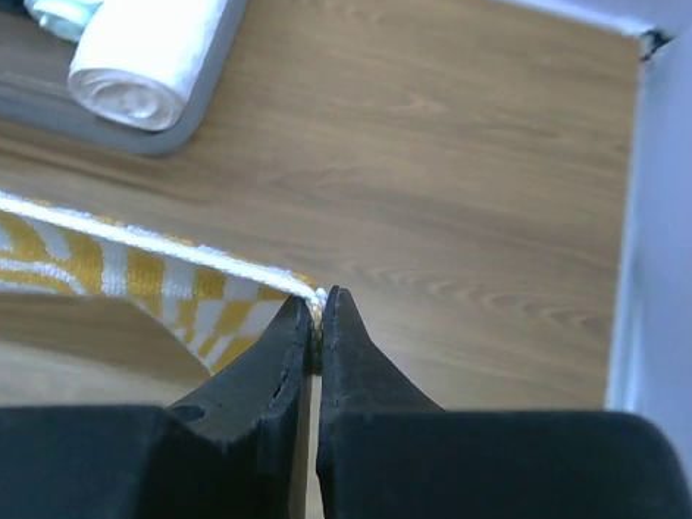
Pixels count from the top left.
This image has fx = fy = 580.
Q: What distance is the spot at pixel [279, 55] from the camera at? (Unit: inches)
A: ~20.3 in.
Q: Tell me the distance from the viewpoint to the spot at pixel [348, 394]. (Unit: inches)
A: ~3.3 in.
Q: Not the pixel distance, the real one: how far is the spot at pixel [348, 394] from the spot at pixel [635, 383]? (Unit: inches)
A: ~19.4 in.
Q: What's the distance from my viewpoint to the spot at pixel [343, 321]? (Unit: inches)
A: ~4.7 in.
Q: Estimate the distance between the camera and the spot at pixel [619, 75]. (Unit: inches)
A: ~22.0 in.
